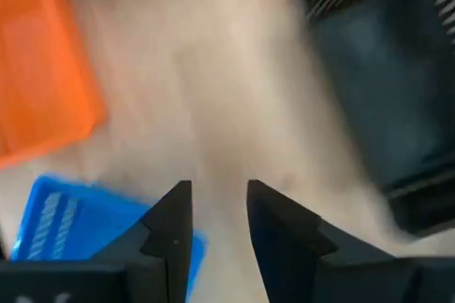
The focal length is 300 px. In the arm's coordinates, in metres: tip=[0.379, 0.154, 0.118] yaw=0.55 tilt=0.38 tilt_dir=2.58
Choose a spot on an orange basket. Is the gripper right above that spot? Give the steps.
Orange basket: at (6, 101)
Going straight down, the gripper lands at: (239, 165)
Offset right in the picture ≈ -0.192 m
Offset up in the picture ≈ 0.051 m
Picture right, in the arm's axes = (cos(yaw), sin(yaw)) = (cos(0.55), sin(0.55)) = (0.853, 0.523)
Picture up, in the arm's axes = (-sin(yaw), cos(yaw)) = (-0.523, 0.853)
Move = offset right · picture right + offset up · picture up = -0.192 · (0.853, 0.523) + 0.051 · (-0.523, 0.853) = (-0.190, -0.057) m
Target = tip + move = (0.379, 0.154) + (-0.190, -0.057) = (0.189, 0.097) m
Length of the move = √((-0.190)² + (-0.057)²) = 0.198 m
Lined up (within 0.02 m)? 0.198 ≥ 0.02, so no
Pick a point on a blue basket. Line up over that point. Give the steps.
Blue basket: at (79, 216)
Going straight down, the gripper lands at: (239, 165)
Offset right in the picture ≈ -0.129 m
Offset up in the picture ≈ -0.044 m
Picture right, in the arm's axes = (cos(yaw), sin(yaw)) = (cos(0.55), sin(0.55)) = (0.853, 0.523)
Picture up, in the arm's axes = (-sin(yaw), cos(yaw)) = (-0.523, 0.853)
Move = offset right · picture right + offset up · picture up = -0.129 · (0.853, 0.523) + (-0.044) · (-0.523, 0.853) = (-0.087, -0.105) m
Target = tip + move = (0.379, 0.154) + (-0.087, -0.105) = (0.292, 0.049) m
Length of the move = √((-0.087)² + (-0.105)²) = 0.136 m
Lined up to begin with (within 0.02 m)? 0.136 ≥ 0.02, so no
